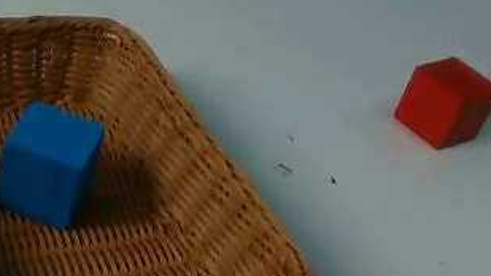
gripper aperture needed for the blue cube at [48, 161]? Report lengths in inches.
2.1 inches.

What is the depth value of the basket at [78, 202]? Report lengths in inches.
22.9 inches.

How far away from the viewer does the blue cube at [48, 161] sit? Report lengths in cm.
56.1 centimeters.

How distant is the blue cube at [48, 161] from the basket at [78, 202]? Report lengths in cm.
3.6 centimeters.

